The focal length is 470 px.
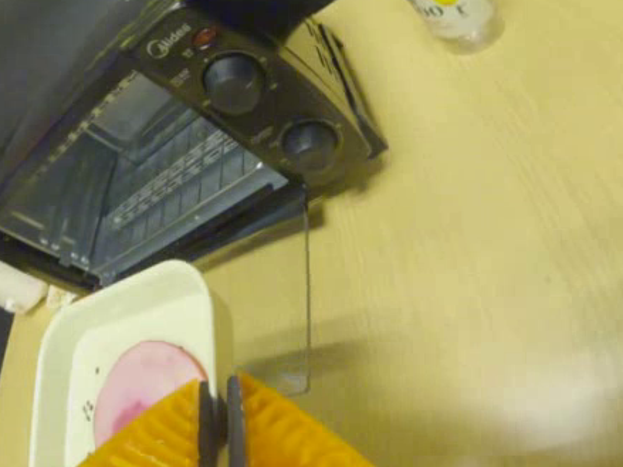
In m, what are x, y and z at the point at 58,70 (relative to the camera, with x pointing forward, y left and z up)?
(0.566, 0.371, 0.281)

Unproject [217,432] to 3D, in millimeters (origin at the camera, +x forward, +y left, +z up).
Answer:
(114, 23, -63)

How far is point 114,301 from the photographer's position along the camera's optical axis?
0.185m

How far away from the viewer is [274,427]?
0.355 feet

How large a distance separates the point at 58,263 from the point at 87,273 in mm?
32

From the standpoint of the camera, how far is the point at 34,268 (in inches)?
15.85

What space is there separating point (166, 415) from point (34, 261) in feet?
1.238

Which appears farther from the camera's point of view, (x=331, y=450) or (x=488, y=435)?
(x=488, y=435)

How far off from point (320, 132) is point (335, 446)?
0.652 ft

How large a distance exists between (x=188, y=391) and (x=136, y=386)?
1.92 inches

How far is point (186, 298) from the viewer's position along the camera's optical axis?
17.0cm

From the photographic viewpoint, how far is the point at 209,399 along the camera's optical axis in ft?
0.406

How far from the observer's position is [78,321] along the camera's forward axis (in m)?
0.200

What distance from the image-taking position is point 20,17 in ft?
1.598

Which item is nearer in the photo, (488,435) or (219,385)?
(219,385)

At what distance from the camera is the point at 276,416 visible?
11.5 centimetres
